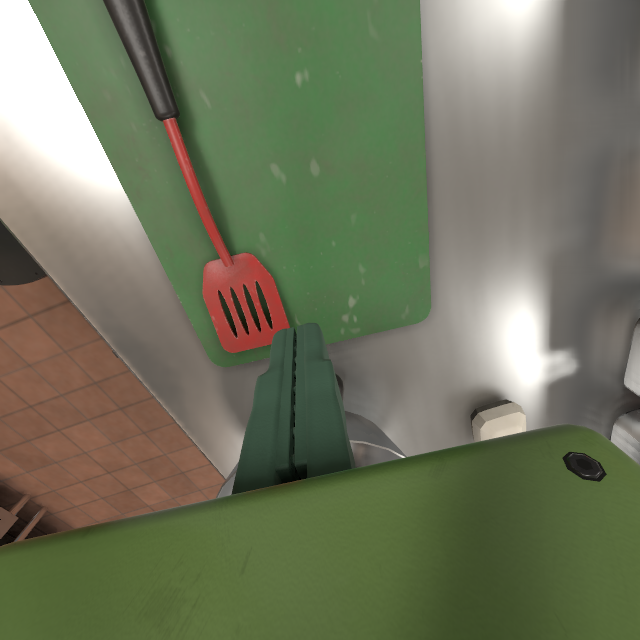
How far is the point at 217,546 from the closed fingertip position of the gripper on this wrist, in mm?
111

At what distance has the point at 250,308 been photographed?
280mm

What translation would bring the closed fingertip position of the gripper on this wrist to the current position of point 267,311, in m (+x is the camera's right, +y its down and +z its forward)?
(-0.046, -0.013, 0.137)

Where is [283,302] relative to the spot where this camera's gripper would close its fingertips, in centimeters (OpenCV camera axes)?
(-2.8, -2.2, 13.4)

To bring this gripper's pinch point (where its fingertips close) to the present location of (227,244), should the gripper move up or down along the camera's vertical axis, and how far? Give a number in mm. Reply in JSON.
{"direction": "up", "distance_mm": 75}

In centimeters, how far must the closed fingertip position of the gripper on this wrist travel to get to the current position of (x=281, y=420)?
7.5

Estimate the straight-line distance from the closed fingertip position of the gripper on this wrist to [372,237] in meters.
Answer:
0.152

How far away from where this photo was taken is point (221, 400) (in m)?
0.346

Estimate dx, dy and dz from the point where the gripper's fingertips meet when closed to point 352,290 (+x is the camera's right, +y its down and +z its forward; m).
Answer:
(0.045, -0.035, 0.134)

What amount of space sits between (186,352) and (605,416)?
0.624m

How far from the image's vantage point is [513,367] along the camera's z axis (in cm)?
35.6

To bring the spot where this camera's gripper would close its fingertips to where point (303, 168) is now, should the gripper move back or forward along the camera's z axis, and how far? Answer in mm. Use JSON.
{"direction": "forward", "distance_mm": 81}

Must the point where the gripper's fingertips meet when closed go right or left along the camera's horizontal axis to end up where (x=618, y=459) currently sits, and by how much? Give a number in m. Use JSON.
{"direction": "right", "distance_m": 0.052}

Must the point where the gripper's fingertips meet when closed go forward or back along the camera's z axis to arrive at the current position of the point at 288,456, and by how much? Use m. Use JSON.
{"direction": "back", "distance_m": 0.081}

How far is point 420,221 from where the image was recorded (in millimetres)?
253

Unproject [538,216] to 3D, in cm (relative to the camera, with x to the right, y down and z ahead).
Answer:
(22.3, -10.6, 27.0)

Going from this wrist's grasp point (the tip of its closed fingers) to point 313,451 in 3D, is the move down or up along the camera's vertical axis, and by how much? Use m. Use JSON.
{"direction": "down", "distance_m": 0.028}

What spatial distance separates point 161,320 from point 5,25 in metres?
0.237

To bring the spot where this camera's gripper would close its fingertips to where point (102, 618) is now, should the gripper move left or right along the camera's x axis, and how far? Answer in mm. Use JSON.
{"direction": "left", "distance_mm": 18}

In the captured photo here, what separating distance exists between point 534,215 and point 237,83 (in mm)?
298
